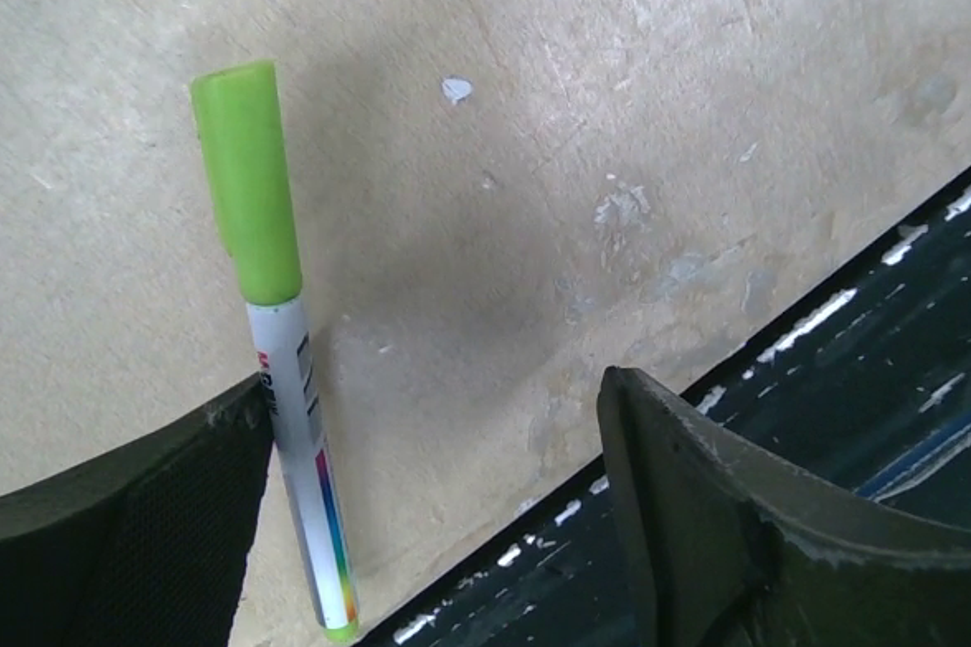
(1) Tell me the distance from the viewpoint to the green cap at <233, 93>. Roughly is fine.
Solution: Roughly 11cm.
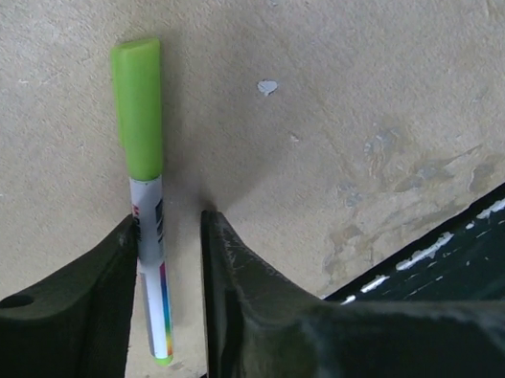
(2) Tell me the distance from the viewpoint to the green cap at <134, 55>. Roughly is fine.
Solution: Roughly 11cm.
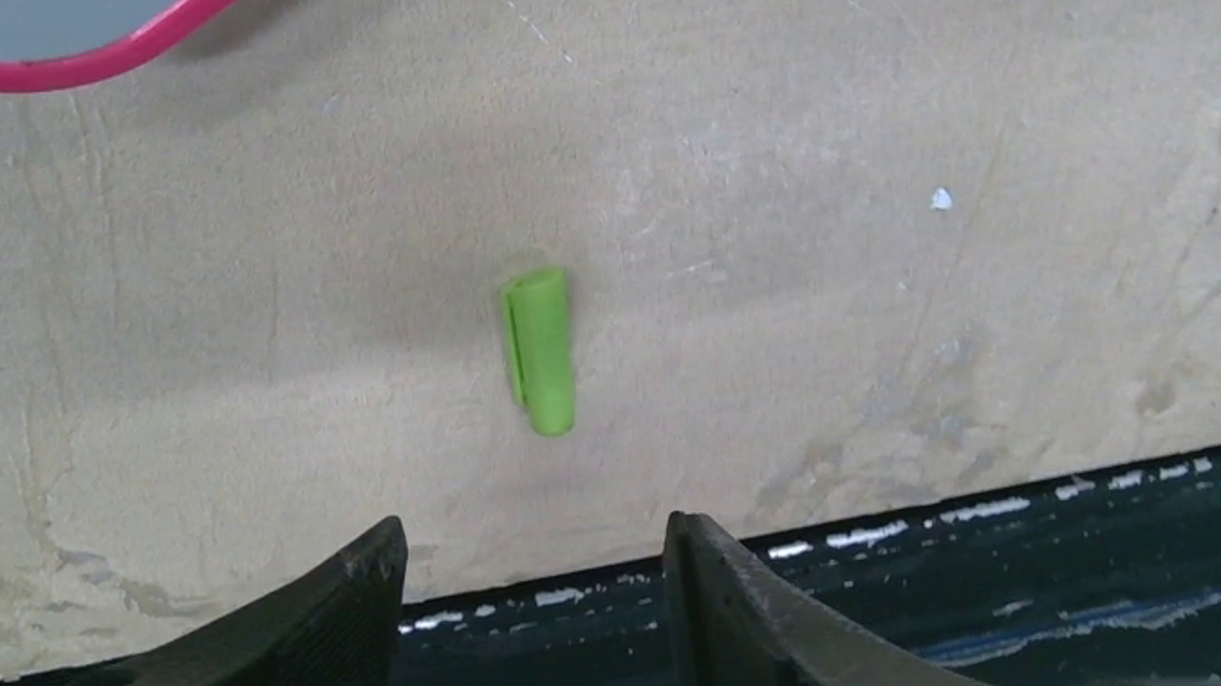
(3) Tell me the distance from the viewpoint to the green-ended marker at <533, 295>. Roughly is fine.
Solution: Roughly 17cm.
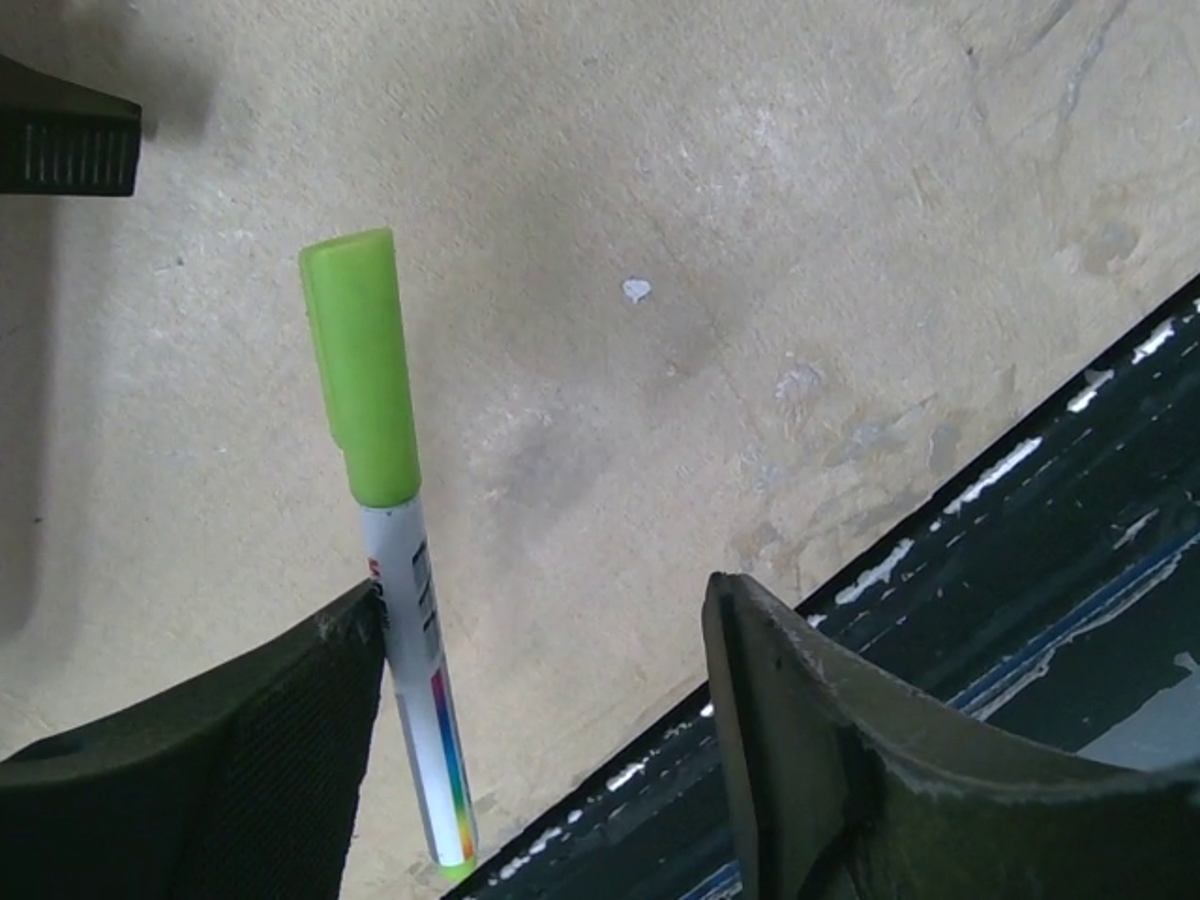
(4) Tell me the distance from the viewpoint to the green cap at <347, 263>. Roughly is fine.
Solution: Roughly 11cm.
